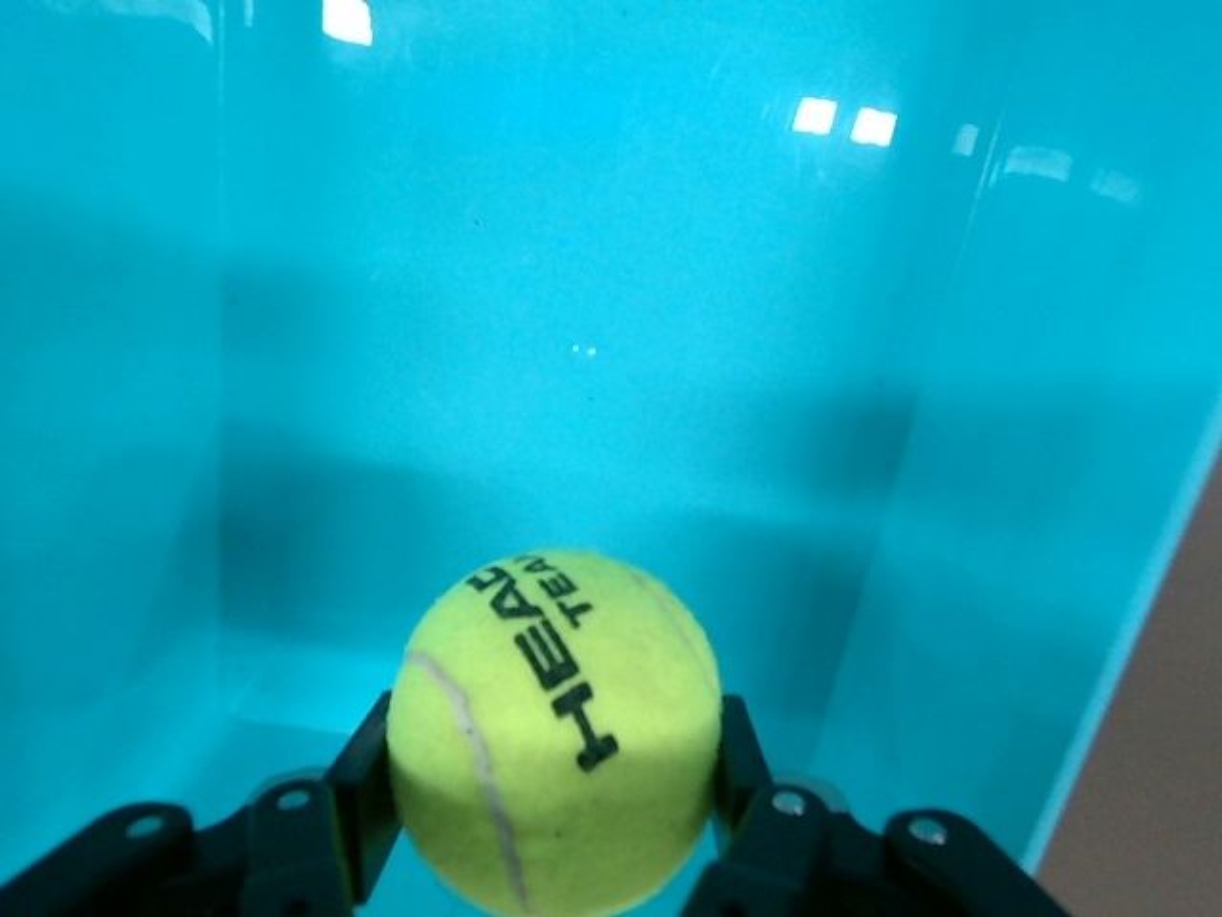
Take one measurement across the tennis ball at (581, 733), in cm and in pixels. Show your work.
Physical span ≈ 6.0 cm
Edges: (388, 733), (718, 733)
Apparent span = 718 - 388 = 330 px
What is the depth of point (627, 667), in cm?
12.9
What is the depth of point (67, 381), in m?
0.17
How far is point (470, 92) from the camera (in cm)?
21.2
